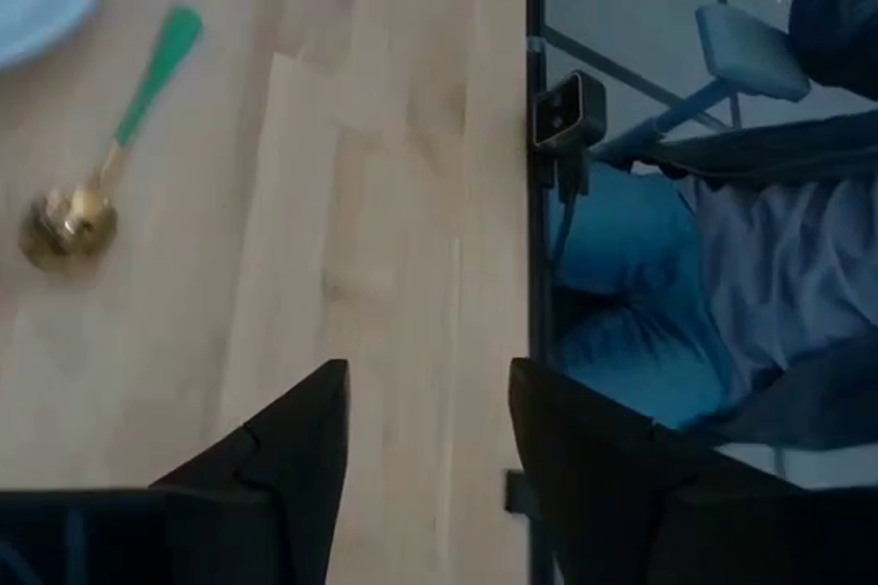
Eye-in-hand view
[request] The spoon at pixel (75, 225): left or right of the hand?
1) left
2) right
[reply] 1
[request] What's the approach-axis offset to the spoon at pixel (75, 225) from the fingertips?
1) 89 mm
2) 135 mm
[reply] 2
